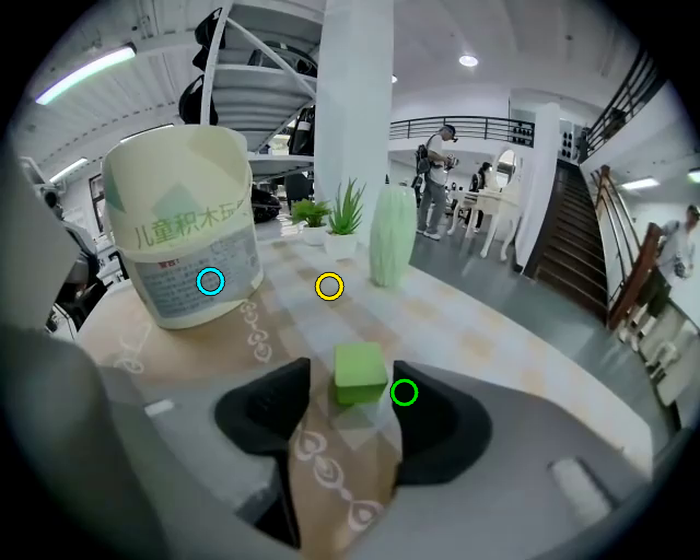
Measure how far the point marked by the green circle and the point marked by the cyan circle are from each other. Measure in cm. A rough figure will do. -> approximately 19 centimetres
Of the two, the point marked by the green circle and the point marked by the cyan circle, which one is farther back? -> the point marked by the cyan circle
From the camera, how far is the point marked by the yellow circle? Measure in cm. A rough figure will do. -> approximately 22 centimetres
